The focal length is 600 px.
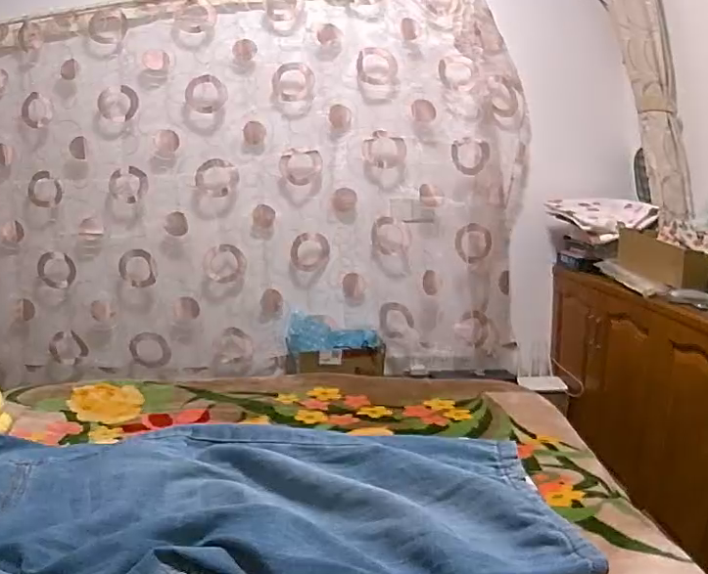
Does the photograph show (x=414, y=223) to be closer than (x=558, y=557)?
No

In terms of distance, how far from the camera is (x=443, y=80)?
2.105 metres

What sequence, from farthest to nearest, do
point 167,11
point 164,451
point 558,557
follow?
point 167,11, point 164,451, point 558,557

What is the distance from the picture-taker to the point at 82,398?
1.349 metres

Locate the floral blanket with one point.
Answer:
(286,408)

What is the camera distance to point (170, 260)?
2.099m

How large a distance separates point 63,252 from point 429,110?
54.57 inches

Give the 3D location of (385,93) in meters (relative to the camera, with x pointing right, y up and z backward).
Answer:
(0.138, 0.677, -2.103)

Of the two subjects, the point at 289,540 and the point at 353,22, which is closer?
the point at 289,540

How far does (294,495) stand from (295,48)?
192.8cm

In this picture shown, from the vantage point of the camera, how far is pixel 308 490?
1.350 feet

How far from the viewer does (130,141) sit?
2042mm

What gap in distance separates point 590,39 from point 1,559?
2.429m

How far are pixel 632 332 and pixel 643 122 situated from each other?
0.761m

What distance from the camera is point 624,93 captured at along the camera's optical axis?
2.148 metres

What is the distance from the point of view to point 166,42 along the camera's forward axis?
6.621ft

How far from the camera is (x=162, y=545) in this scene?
32.9 centimetres

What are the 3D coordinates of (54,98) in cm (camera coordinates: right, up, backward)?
(-100.7, 73.4, -199.2)
